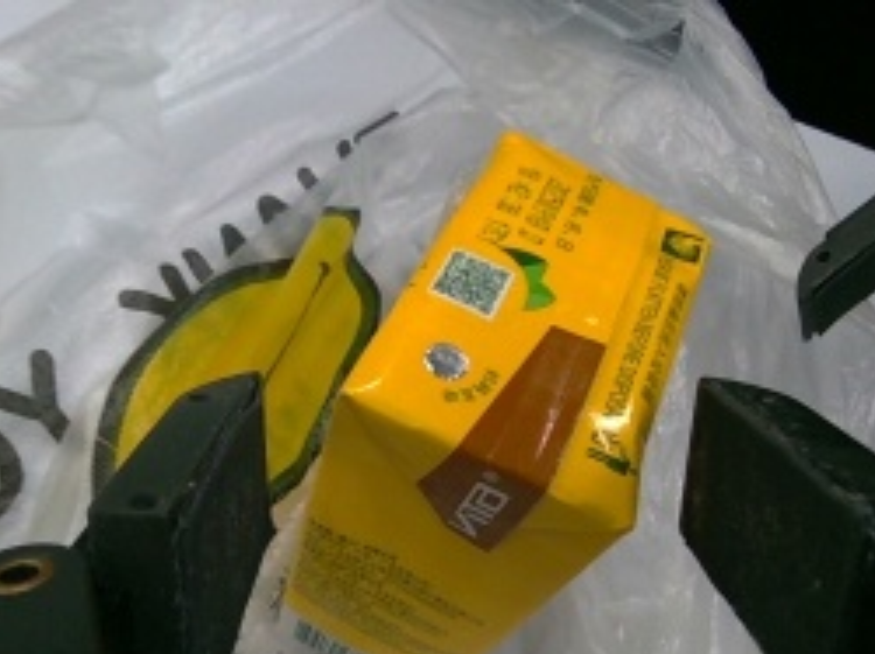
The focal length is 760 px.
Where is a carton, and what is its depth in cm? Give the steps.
Pixel: (498, 421)
Opposite edges: (358, 363), (634, 507)
Apparent size = √((634 - 358)² + (507 - 363)²) = 311 px
Physical size ≈ 3.9 cm
Depth = focal length × physical size / apparent size = 760 × 3.9 / 311 = 9.5 cm
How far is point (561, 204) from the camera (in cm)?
11.8
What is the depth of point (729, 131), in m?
0.222
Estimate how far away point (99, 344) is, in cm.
20.7
